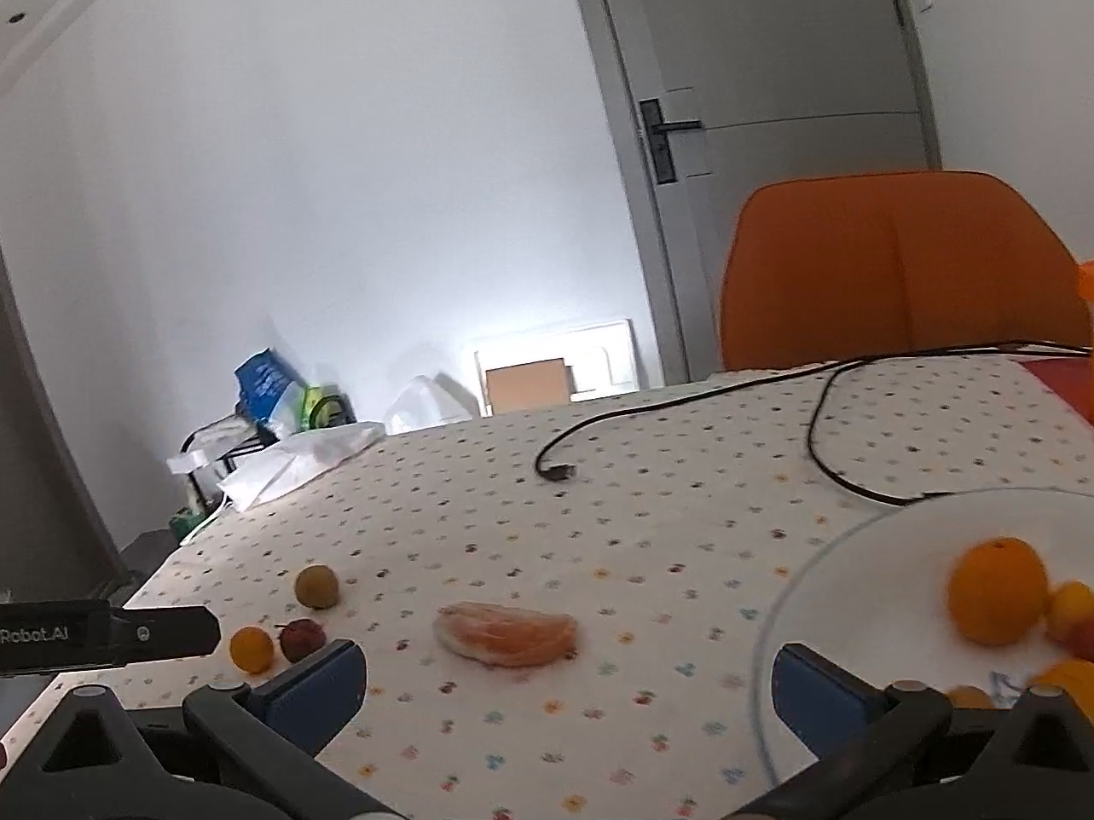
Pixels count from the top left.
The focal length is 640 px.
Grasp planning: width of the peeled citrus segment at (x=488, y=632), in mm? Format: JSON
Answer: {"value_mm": 27}
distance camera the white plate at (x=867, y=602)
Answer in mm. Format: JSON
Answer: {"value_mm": 222}
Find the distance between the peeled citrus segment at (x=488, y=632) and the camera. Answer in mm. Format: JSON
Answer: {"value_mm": 274}
